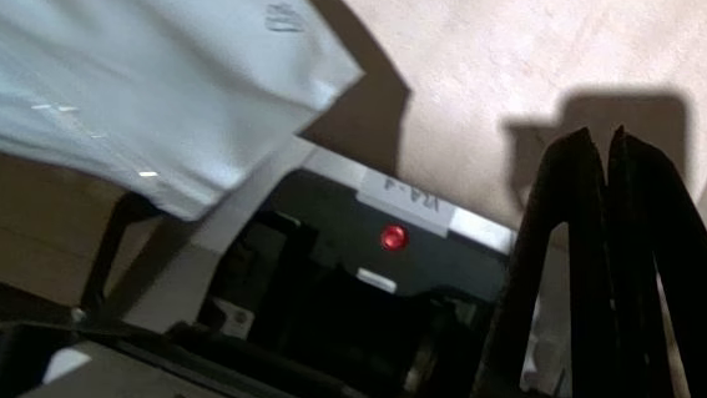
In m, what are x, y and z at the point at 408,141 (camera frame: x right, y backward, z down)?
(0.023, -0.330, -0.024)

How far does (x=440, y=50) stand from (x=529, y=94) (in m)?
0.04

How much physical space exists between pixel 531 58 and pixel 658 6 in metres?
0.05

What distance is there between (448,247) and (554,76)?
1.947 ft

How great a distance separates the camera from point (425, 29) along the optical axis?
32.2 centimetres

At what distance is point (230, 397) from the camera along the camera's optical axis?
49.1cm

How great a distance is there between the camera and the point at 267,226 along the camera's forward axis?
96.2cm

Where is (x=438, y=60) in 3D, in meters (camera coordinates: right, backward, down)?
(0.034, -0.322, -0.056)

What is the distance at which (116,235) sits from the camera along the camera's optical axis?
39.41 inches

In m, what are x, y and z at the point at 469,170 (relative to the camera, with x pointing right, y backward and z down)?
(0.047, -0.324, -0.012)

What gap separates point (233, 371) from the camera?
529mm

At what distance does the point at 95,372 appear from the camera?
18.62 inches

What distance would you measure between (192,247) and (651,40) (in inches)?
28.31

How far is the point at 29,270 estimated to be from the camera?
1.32m

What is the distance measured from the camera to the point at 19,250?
1325mm

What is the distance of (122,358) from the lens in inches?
19.57
